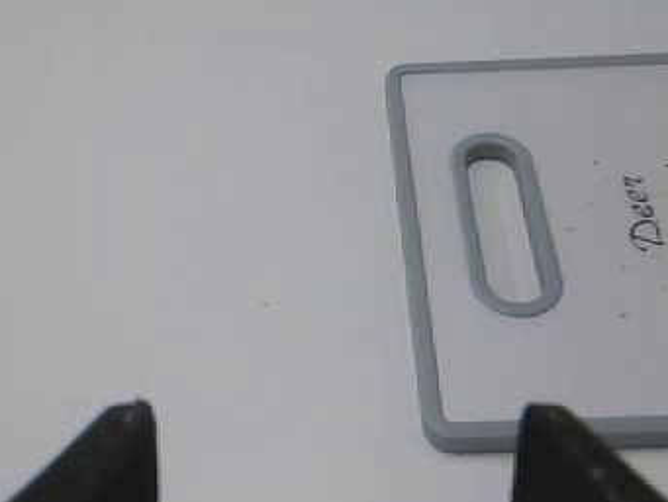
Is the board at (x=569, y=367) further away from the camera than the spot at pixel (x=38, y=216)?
No

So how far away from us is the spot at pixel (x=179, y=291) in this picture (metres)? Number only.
0.439

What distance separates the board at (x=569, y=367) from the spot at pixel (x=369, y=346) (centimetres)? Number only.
8.4

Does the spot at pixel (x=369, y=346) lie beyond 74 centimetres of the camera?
No

